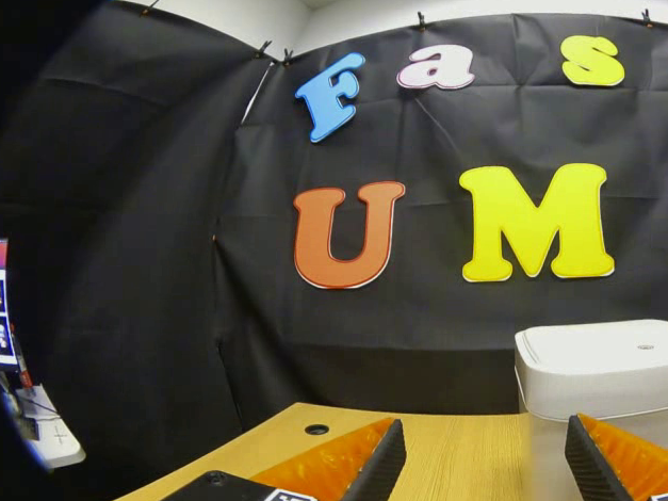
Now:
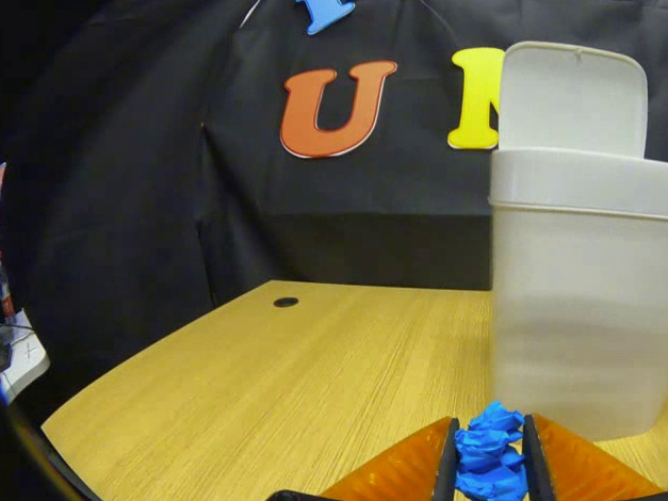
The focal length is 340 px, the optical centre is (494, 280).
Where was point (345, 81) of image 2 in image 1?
[355, 204]
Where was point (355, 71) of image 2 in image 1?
[363, 193]
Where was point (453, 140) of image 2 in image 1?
[467, 273]
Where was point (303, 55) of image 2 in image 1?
[309, 167]
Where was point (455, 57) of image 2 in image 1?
[462, 178]
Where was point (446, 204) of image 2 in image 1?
[467, 339]
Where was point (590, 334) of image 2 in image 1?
hidden
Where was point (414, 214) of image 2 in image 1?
[436, 346]
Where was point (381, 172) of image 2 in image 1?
[400, 304]
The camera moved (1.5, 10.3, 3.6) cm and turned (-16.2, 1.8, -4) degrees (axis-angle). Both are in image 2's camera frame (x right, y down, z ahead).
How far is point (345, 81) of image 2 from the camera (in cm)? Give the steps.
In image 1: (355, 204)
Lens distortion: too large to triangulate
Depth ~ 60.2 cm
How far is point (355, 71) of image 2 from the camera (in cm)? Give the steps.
In image 1: (363, 193)
Lens distortion: too large to triangulate
Depth ~ 59.7 cm
